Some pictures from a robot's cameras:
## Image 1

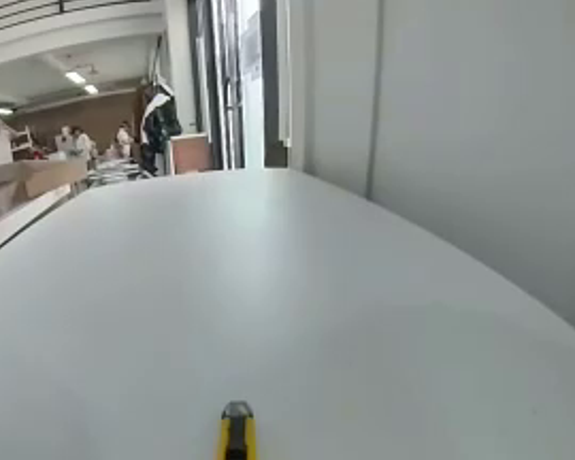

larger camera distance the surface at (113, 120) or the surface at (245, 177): the surface at (113, 120)
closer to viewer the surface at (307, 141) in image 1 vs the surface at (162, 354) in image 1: the surface at (162, 354) in image 1
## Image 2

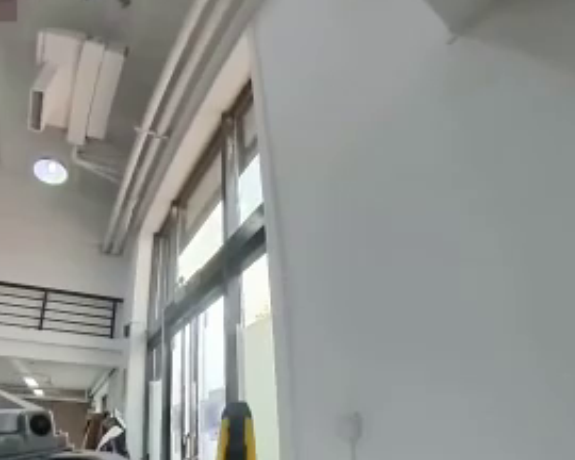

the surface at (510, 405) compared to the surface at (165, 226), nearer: the surface at (510, 405)
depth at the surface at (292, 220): 1.72 m
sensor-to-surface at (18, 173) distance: 5.49 m
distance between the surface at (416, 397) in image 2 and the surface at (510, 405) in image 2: 0.29 m
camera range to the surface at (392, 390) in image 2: 0.96 m
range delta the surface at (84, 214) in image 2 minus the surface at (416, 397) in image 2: 5.17 m
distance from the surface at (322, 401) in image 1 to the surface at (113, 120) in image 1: 5.98 m
